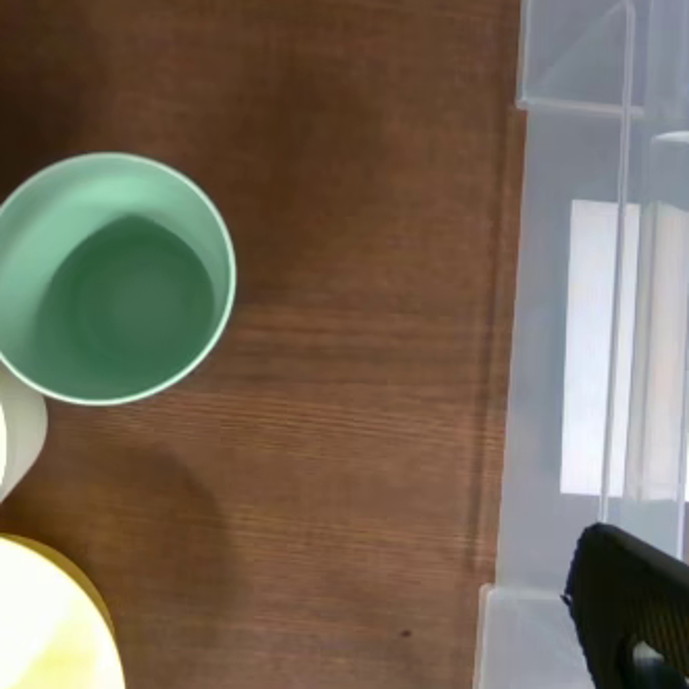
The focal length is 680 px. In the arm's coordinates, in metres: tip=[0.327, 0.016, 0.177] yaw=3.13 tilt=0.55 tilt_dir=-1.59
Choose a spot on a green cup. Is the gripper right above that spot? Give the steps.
Green cup: pixel (107, 277)
Spot straight below the gripper: (246, 451)
Gap right in the image ≈ -0.059 m
Gap up in the image ≈ 0.071 m
Image right, in the arm's axes = (cos(yaw), sin(yaw)) = (cos(3.13), sin(3.13)) = (-1.000, 0.012)
Image up, in the arm's axes = (-sin(yaw), cos(yaw)) = (-0.012, -1.000)
Move = gap right * image right + gap up * image up = -0.059 * (-1.000, 0.012) + 0.071 * (-0.012, -1.000) = (0.058, -0.072) m
Goal = tip + move = (0.327, 0.016) + (0.058, -0.072) = (0.385, -0.056) m
Distance to move = sqrt(0.058^2 + (-0.072)^2) = 0.092 m
Lined up (within 0.02 m)? 0.092 >= 0.02, so no
